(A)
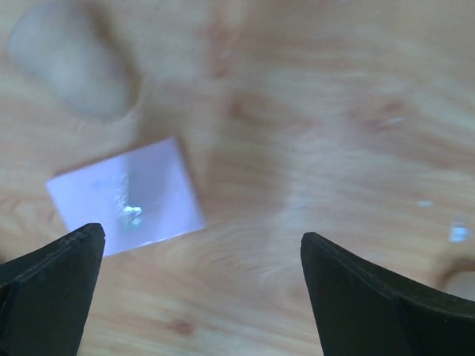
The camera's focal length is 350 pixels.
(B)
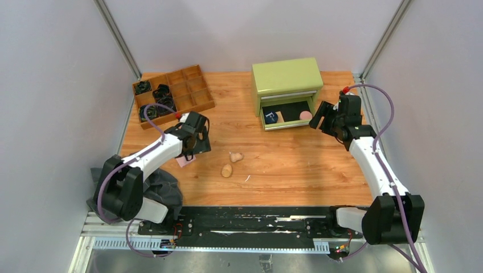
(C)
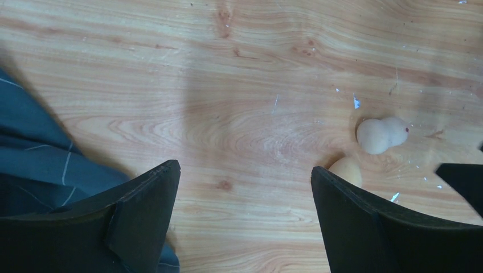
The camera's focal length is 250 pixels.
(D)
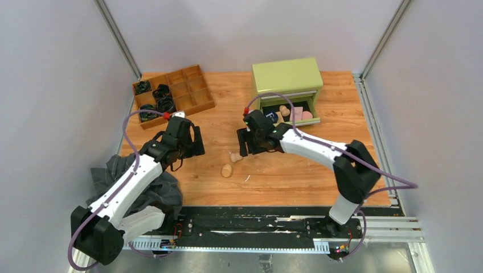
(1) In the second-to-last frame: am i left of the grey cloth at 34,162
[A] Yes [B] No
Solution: B
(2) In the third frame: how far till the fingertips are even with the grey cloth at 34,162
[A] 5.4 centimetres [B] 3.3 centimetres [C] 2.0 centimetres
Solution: B
